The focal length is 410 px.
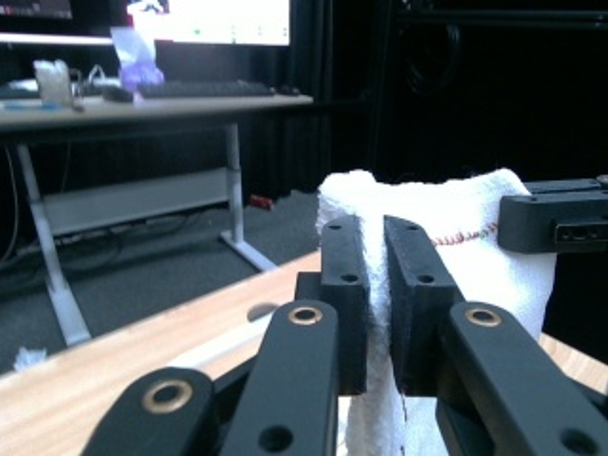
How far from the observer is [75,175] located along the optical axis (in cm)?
175.7

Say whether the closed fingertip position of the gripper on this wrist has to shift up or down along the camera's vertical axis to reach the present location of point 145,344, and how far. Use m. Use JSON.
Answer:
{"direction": "down", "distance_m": 0.126}

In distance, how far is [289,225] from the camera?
2.272 metres

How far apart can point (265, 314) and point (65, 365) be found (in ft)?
0.730

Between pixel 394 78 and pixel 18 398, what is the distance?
1397 millimetres

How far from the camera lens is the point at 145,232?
2102 mm

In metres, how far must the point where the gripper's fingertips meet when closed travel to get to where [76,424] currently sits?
0.394

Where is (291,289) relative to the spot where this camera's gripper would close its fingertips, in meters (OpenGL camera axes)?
(-0.033, -0.079, -0.469)

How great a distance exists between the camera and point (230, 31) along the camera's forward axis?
162.2 centimetres

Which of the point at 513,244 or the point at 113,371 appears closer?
the point at 513,244

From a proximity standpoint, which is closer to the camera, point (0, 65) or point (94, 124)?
point (94, 124)

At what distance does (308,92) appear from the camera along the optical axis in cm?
241.9

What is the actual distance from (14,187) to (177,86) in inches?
32.63

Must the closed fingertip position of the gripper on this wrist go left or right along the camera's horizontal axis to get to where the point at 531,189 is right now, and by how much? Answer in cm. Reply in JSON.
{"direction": "right", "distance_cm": 8.0}

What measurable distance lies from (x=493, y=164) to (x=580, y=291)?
0.457m

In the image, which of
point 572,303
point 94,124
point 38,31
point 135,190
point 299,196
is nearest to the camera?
point 94,124

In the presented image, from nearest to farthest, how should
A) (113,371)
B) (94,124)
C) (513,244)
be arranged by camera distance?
(513,244) < (113,371) < (94,124)

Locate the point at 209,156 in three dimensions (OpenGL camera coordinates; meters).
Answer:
(-0.471, 0.360, -2.119)

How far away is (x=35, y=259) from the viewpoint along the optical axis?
1812 mm

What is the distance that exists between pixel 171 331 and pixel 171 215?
1.869 m

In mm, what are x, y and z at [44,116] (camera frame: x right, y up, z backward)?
(-610, 262, -1006)

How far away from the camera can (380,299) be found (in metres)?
0.091

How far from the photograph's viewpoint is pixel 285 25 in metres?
1.728

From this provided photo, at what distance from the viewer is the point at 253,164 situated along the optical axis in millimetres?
2403

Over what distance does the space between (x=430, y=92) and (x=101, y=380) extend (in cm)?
135.3

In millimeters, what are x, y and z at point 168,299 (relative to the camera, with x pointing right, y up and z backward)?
(-513, -271, -1600)
